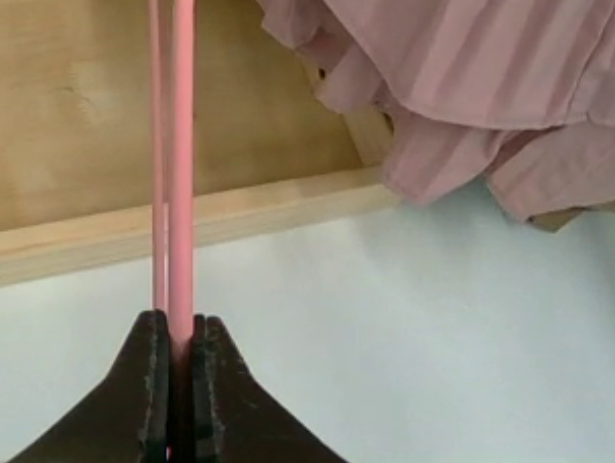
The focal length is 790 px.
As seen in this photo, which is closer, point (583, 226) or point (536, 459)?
point (536, 459)

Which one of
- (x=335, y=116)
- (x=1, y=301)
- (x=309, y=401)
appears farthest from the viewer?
(x=335, y=116)

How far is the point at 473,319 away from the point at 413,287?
0.167ft

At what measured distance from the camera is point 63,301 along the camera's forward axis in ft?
1.599

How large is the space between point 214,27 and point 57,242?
9.74 inches

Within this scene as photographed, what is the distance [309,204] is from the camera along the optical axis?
53.6 cm

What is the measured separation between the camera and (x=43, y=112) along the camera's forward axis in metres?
0.533

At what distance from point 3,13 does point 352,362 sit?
35.3 cm

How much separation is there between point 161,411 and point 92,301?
0.414m

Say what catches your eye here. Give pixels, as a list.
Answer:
- pink hanger (187, 45)
- held wire (181, 147)

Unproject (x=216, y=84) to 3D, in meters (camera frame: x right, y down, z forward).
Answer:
(-0.070, -0.111, 0.596)

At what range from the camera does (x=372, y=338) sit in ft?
1.833

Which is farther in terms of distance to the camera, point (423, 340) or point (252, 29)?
point (252, 29)

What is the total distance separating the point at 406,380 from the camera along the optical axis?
55.4 cm

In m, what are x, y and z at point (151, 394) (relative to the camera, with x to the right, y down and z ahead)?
(-0.020, 0.021, 0.102)

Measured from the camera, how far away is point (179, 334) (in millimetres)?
130

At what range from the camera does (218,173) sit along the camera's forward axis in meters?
0.563

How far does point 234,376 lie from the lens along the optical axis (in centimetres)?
10.8
